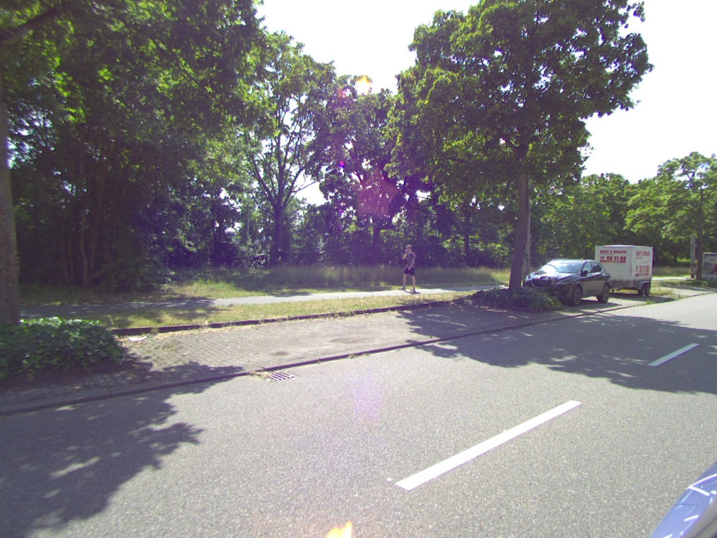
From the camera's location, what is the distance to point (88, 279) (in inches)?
545

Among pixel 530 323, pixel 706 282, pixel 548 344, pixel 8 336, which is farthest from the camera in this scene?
pixel 706 282

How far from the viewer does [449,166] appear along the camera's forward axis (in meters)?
17.5

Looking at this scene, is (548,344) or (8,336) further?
(548,344)

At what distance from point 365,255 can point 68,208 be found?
24502mm

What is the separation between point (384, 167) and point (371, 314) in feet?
22.5

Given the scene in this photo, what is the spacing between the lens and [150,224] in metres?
15.7

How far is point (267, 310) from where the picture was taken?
10.8 meters

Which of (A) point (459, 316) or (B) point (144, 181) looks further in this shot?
(B) point (144, 181)

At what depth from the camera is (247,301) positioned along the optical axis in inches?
494

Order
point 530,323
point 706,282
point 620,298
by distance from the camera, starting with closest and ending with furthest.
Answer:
point 530,323
point 620,298
point 706,282

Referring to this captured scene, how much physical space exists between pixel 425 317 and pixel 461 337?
6.62ft

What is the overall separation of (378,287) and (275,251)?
11.4m

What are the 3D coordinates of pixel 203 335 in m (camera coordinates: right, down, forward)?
(-2.82, 1.17, 8.17)

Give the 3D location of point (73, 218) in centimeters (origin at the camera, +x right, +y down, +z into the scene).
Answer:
(-896, -153, 1388)

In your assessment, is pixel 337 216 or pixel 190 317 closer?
pixel 190 317

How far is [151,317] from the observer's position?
9169 millimetres

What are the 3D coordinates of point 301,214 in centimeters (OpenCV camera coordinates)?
(-411, -377, 3228)

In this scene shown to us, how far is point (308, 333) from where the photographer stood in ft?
29.7

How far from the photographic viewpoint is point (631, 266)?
2136cm

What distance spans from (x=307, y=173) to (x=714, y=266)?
103ft

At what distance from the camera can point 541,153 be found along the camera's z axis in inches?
736

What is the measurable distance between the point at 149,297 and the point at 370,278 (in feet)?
34.2
